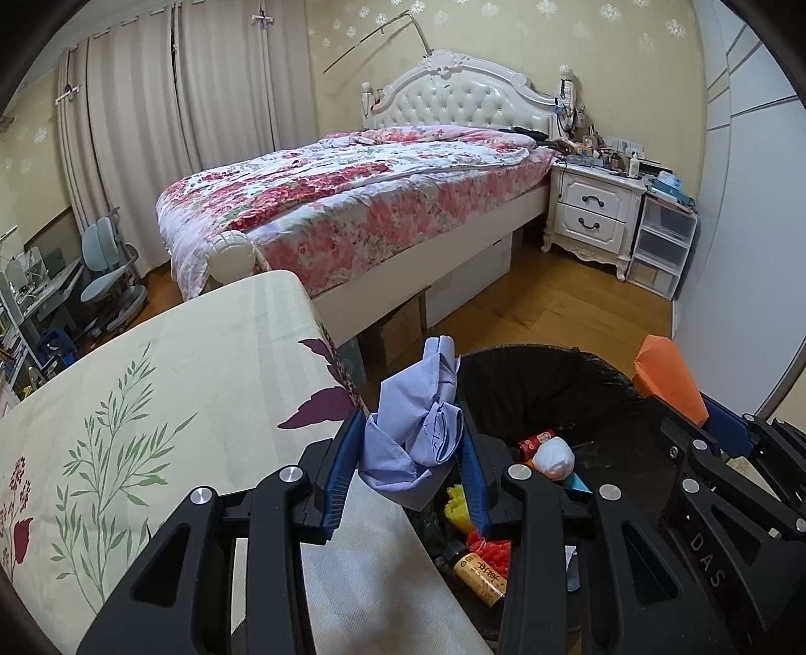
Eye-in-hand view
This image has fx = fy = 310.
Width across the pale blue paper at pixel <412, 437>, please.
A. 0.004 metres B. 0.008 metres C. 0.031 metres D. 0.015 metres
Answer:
C.
